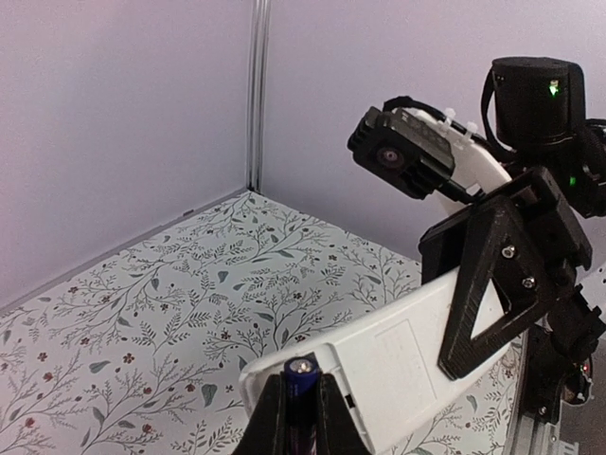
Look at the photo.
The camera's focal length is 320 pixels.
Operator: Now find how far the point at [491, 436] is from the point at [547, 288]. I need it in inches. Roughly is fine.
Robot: About 12 in.
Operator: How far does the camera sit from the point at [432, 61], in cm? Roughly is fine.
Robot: About 52 cm.
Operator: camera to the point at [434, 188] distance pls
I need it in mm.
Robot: About 162 mm.
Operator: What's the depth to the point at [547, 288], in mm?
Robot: About 131 mm.
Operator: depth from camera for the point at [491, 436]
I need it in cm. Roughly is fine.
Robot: About 30 cm.
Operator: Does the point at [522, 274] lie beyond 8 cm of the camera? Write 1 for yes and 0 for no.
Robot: 1
